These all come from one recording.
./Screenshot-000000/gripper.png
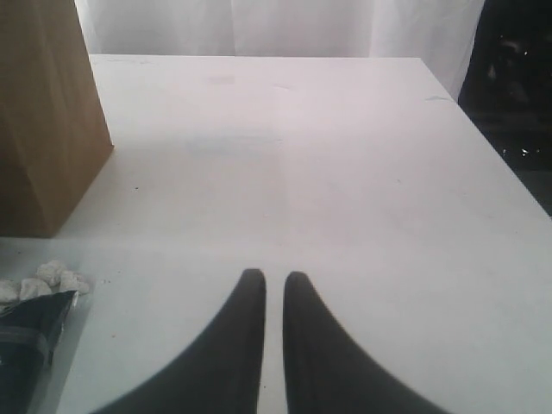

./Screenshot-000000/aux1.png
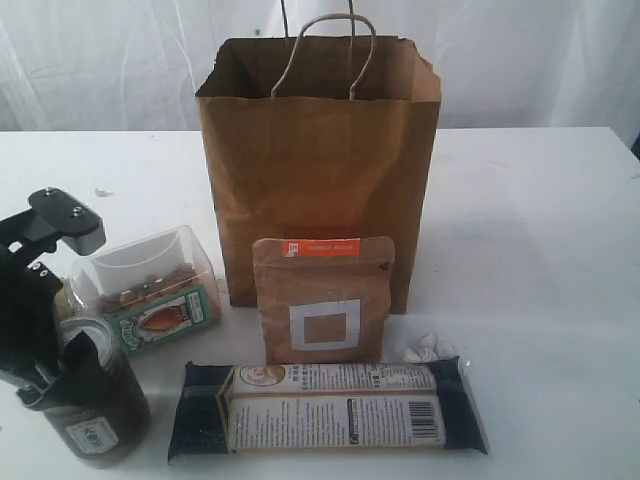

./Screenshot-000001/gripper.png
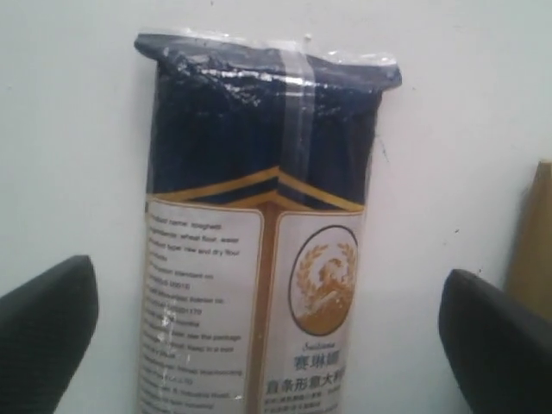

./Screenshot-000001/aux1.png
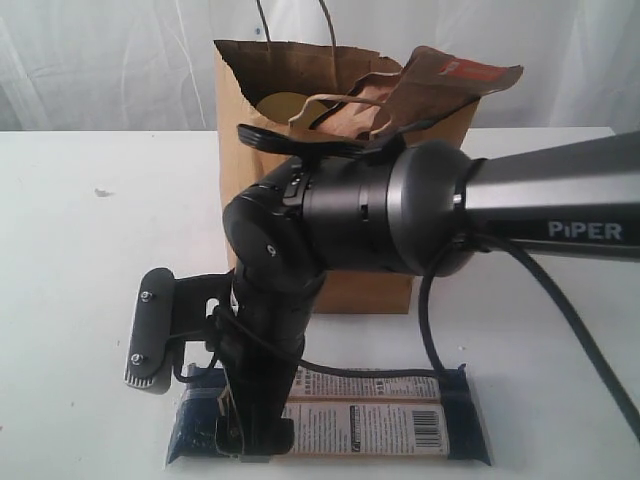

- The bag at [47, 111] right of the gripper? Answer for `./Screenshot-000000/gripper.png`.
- No
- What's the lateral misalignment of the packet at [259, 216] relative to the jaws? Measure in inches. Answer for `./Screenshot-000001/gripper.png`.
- 0.2 inches to the left.
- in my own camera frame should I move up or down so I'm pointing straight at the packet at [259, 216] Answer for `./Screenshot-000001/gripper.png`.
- In the picture, up.
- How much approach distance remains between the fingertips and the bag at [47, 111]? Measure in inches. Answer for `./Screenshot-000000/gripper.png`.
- The bag at [47, 111] is 9.5 inches ahead.
